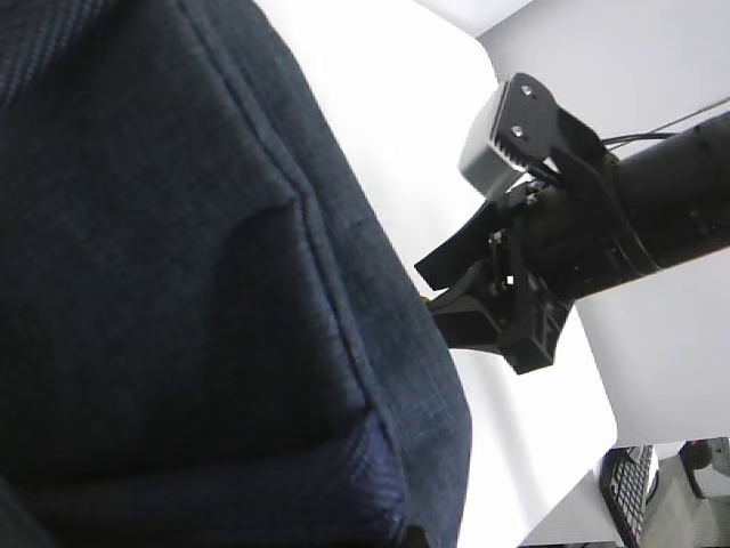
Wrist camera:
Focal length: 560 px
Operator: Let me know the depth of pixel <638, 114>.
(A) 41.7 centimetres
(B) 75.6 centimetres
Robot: (B)
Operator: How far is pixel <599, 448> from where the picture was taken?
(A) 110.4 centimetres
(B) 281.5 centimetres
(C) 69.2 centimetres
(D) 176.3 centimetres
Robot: (C)
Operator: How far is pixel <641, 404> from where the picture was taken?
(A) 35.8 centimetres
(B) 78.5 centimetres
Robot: (B)
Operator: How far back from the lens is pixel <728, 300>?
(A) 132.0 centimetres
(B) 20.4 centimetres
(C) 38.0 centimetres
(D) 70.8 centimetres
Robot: (D)
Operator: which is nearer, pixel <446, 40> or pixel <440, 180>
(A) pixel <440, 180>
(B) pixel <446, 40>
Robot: (A)
